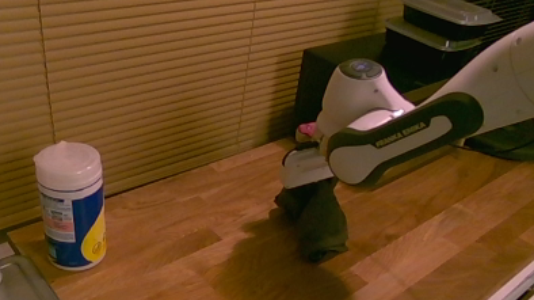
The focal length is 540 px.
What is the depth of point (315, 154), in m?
0.97
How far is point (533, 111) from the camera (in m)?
0.65
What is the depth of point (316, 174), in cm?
101.0
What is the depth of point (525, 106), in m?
0.65
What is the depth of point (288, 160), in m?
0.97
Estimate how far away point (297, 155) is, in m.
0.97
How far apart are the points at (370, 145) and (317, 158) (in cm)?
20.5
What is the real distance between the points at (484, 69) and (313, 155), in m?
0.36
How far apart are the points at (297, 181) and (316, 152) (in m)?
0.07
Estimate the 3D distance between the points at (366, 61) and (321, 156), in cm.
18.8
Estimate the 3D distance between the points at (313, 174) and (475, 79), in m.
0.39
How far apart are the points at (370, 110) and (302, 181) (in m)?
0.20
